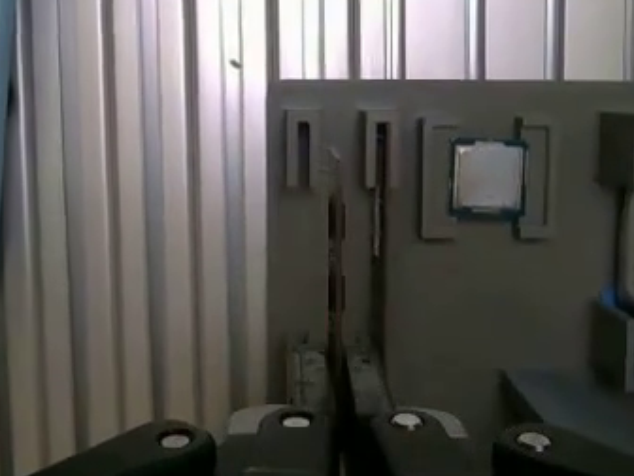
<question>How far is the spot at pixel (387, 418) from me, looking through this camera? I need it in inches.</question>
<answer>around 5 inches</answer>
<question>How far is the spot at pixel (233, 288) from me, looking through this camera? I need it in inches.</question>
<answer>around 15 inches</answer>
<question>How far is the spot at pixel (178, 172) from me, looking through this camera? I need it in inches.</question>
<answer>around 14 inches</answer>
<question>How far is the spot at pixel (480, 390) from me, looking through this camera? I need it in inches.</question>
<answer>around 15 inches</answer>
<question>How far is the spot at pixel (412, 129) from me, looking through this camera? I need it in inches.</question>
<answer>around 14 inches</answer>
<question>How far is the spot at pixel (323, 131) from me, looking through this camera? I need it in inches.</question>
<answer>around 14 inches</answer>
